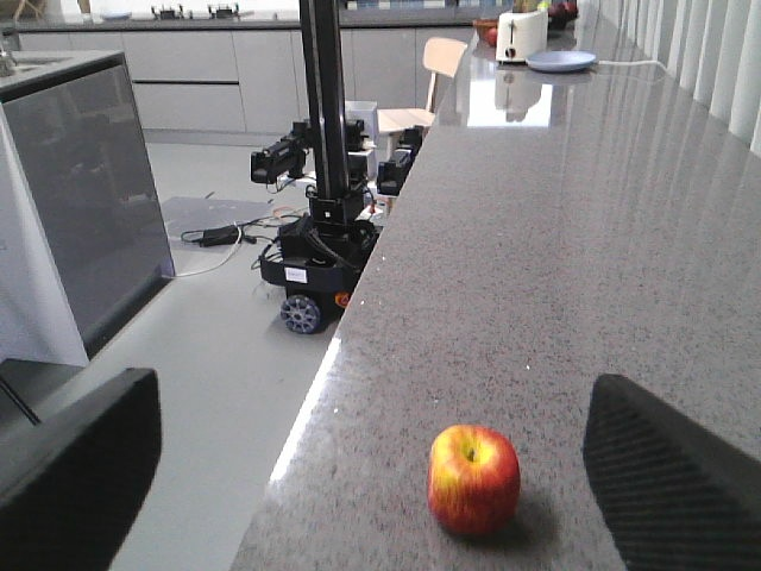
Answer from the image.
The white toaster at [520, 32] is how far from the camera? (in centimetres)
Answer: Around 205.1 centimetres
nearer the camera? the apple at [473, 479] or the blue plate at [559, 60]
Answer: The apple
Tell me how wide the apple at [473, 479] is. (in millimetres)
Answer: Around 65 millimetres
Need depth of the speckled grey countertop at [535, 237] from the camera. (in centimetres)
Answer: Around 87.8 centimetres
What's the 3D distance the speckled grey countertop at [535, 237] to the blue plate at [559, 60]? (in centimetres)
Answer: Around 139.9 centimetres
